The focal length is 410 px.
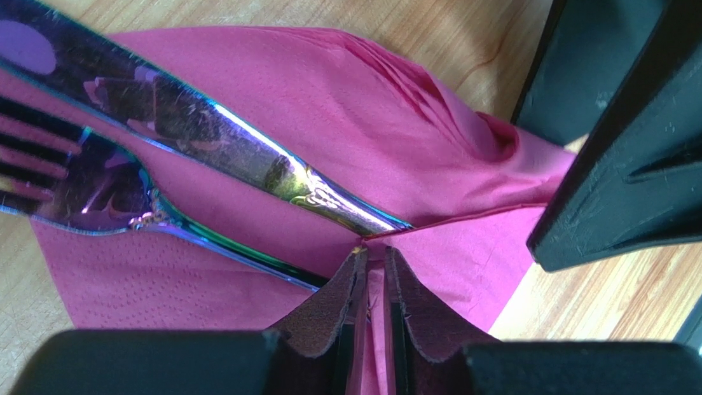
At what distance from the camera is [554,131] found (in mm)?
157

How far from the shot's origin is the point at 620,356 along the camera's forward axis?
0.031 m

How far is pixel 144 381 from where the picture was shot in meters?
0.032

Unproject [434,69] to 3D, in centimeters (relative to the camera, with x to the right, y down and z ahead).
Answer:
(3.1, -4.7, 15.0)

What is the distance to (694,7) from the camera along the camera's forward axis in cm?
7.3

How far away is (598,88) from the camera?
5.66 inches

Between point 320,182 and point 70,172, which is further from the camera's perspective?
point 320,182

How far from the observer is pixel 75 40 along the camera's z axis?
10.6cm

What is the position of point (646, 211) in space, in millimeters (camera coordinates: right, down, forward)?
(76, 4, 101)

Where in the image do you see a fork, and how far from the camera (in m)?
(89, 196), 0.114 m

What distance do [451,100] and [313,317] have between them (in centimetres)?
9.7

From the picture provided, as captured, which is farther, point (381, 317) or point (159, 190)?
point (381, 317)

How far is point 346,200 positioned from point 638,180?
8.5 centimetres

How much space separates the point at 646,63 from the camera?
0.084 m

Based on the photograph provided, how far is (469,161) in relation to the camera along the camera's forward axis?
15.8 cm

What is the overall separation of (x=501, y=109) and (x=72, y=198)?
14.9cm

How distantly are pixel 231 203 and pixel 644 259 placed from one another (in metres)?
0.235
